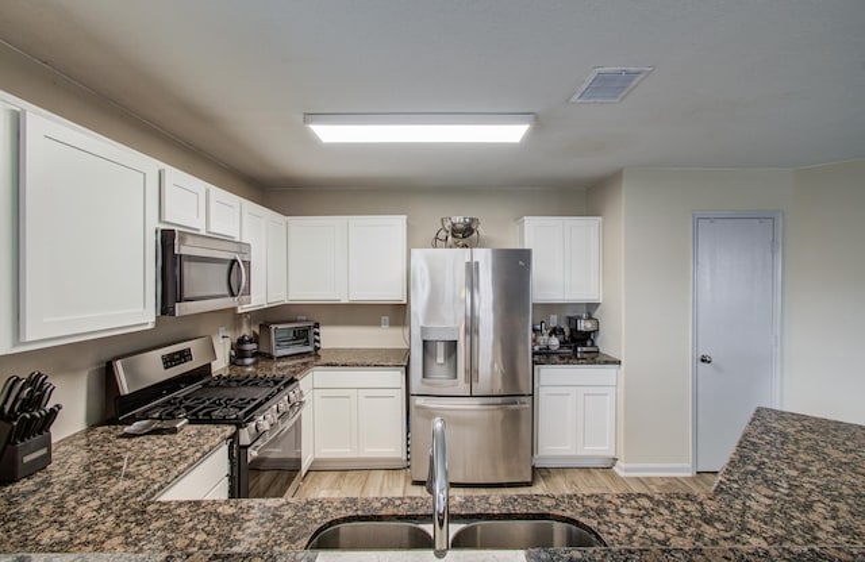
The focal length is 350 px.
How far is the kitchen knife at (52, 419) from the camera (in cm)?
132.6
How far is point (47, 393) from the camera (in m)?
1.34
